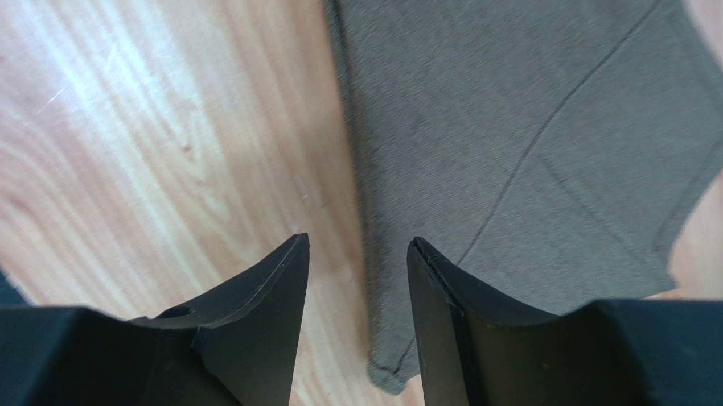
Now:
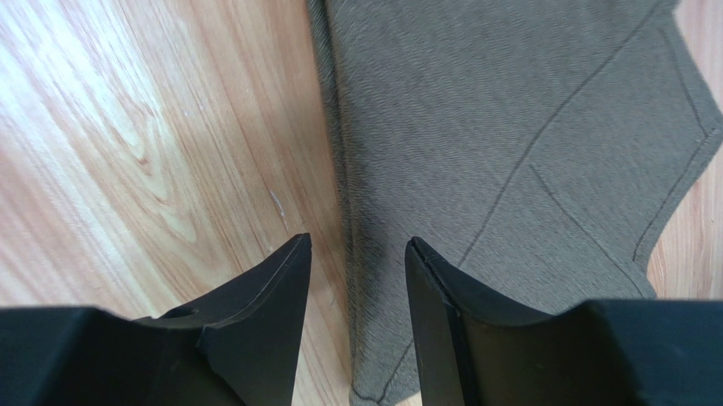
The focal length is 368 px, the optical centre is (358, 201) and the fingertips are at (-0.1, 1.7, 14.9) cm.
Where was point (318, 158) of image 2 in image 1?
[336, 145]
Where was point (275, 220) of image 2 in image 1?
[298, 201]
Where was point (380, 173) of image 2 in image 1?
[390, 156]
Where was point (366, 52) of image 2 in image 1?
[376, 48]
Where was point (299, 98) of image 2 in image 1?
[319, 92]
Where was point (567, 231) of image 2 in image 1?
[579, 218]
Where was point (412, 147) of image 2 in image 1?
[421, 135]
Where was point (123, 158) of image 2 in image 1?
[170, 146]
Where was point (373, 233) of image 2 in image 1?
[386, 210]
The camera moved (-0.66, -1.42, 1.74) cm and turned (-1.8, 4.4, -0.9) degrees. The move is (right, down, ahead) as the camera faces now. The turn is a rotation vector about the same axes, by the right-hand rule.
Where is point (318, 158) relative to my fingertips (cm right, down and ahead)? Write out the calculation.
In image 1: (336, 145)
Lens distortion: small
Corrected for the turn = (336, 145) rotated by (1.8, -4.4, 0.9) degrees = (308, 132)
Disparity in y = 132 − 158 = -26 px
Pixels from centre = 132 − 201 = -69 px
Depth = (focal length × move down − pixels from centre × move ahead) ÷ disparity = (368 × (-1.42) − (-69) × 1.74) ÷ (-26) = (-522.56 − (-120.06)) ÷ (-26) = -402.5 ÷ (-26) = 15.5 cm
Right of the camera = (x − centre x) × depth ÷ focal length = (318 − 358) × 15.5 ÷ 368 = -1.7 cm
Down from the camera = (y − centre y) × depth ÷ focal length = (158 − 201) × 15.5 ÷ 368 = -1.8 cm
From the fingertips = (right, down, depth) − fingertips = (-1.7, -1.8, 15.5) − (-0.1, 1.7, 14.9) = (-1.6, -3.5, 0.6) cm
Between the fingers? no
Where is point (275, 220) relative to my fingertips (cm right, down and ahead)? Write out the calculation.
In image 1: (298, 201)
Lens distortion: small
Corrected for the turn = (298, 201) rotated by (1.8, -4.4, 0.9) degrees = (269, 188)
Disparity in y = 188 − 220 = -32 px
Pixels from centre = 188 − 201 = -13 px
Depth = (focal length × move down − pixels from centre × move ahead) ÷ disparity = (368 × (-1.42) − (-13) × 1.74) ÷ (-32) = (-522.56 − (-22.62)) ÷ (-32) = -499.94 ÷ (-32) = 15.6 cm
Right of the camera = (x − centre x) × depth ÷ focal length = (275 − 358) × 15.6 ÷ 368 = -3.5 cm
Down from the camera = (y − centre y) × depth ÷ focal length = (220 − 201) × 15.6 ÷ 368 = 0.8 cm
From the fingertips = (right, down, depth) − fingertips = (-3.5, 0.8, 15.6) − (-0.1, 1.7, 14.9) = (-3.4, -0.9, 0.7) cm
Between the fingers? maybe
